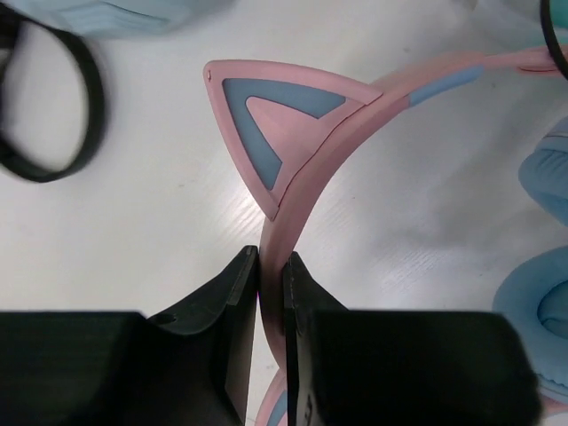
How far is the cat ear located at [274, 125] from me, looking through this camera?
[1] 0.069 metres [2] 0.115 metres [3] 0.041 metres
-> [2] 0.115 metres
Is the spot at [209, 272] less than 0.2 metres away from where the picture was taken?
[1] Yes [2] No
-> [2] No
